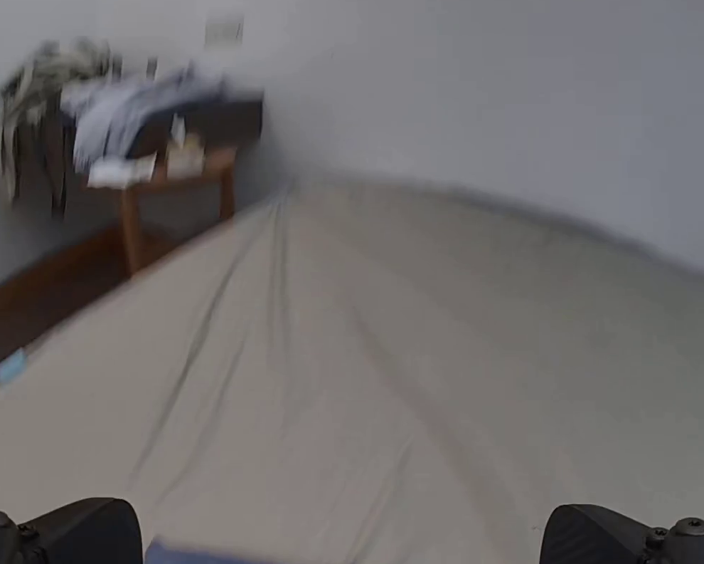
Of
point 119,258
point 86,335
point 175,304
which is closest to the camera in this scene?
point 86,335

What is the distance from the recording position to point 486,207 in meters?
1.234

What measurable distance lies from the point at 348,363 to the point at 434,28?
1053 millimetres

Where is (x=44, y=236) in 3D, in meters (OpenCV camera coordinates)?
(-1.379, -0.229, 1.481)

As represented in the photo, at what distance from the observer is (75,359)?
493 millimetres

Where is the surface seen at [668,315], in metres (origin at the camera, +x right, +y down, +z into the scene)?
(0.740, 0.065, 0.759)

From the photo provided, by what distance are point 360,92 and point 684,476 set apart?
1293 millimetres

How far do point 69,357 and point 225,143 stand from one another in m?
0.918

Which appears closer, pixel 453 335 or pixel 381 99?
pixel 453 335

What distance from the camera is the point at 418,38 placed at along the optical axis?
3.604 feet

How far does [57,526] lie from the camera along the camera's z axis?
0.057 m

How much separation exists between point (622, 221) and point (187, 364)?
1264 mm

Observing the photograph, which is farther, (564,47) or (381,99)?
(381,99)

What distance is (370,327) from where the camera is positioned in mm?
629

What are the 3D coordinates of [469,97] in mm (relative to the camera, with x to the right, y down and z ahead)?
(356, -565, 1127)

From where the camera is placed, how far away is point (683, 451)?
426mm

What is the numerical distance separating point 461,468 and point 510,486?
0.061m

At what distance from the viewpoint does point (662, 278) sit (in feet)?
3.109

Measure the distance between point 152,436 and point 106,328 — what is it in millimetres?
246

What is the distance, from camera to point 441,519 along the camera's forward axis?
0.354 metres

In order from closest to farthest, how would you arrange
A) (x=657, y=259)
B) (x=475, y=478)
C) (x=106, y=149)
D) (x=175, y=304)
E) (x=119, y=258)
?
1. (x=475, y=478)
2. (x=175, y=304)
3. (x=106, y=149)
4. (x=657, y=259)
5. (x=119, y=258)

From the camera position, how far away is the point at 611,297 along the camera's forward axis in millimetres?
804

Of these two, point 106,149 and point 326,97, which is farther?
point 326,97
